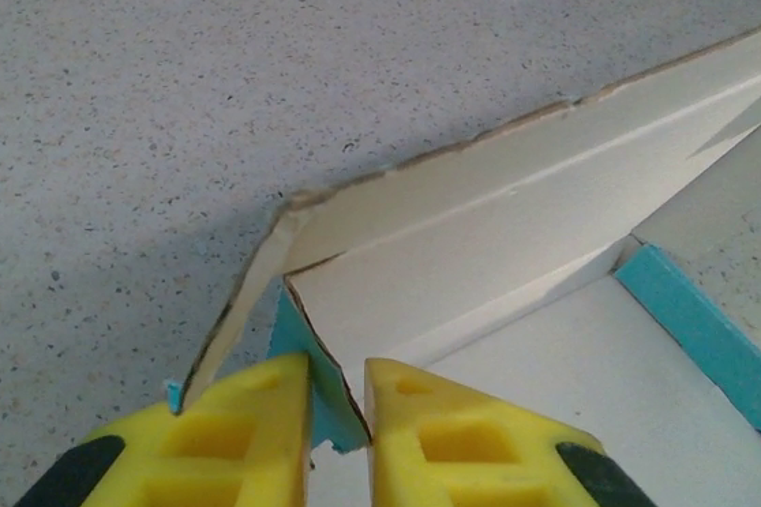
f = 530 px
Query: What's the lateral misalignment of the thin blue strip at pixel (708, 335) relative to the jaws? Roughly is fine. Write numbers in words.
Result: right sixteen centimetres
